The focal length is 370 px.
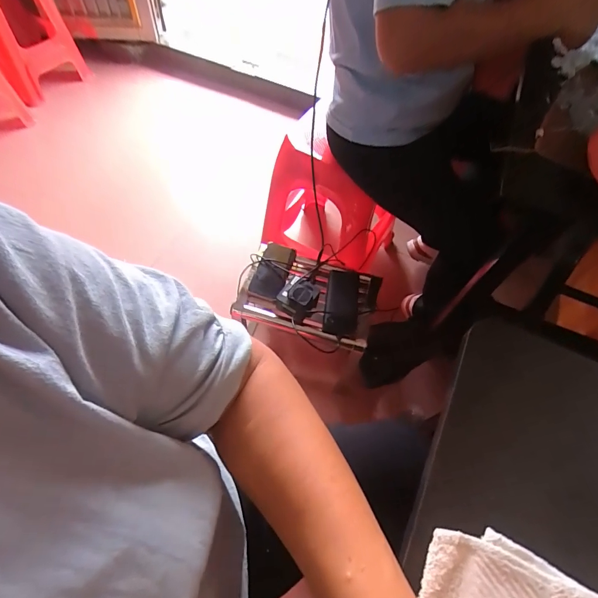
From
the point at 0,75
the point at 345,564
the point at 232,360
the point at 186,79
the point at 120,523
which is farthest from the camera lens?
the point at 186,79

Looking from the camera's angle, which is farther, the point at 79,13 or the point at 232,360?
the point at 79,13

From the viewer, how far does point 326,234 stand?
1.679m

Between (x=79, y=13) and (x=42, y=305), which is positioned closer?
(x=42, y=305)

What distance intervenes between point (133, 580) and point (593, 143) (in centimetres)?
65.9

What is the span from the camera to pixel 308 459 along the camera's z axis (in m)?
0.253

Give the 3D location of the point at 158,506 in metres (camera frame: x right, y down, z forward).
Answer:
(-0.079, 0.117, 0.209)

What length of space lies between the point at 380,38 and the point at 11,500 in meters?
0.660

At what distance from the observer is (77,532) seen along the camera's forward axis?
6.74 inches

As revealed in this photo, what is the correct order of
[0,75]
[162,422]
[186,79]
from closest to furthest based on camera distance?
[162,422] → [0,75] → [186,79]

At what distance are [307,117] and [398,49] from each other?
1074 millimetres

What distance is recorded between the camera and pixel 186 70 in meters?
1.663

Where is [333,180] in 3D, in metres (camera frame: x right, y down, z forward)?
(0.085, -0.293, 0.920)

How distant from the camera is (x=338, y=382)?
1046 millimetres

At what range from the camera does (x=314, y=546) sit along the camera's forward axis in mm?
226

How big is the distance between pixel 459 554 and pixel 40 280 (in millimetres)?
298

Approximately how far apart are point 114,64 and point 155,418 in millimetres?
1917

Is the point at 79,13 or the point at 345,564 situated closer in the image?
the point at 345,564

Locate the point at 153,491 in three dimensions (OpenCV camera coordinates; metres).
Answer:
(-0.082, 0.109, 0.210)

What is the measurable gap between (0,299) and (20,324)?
13 millimetres

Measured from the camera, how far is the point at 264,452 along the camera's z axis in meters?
0.259

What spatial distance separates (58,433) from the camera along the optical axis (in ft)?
0.550

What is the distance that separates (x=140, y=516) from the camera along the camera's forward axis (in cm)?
19.7
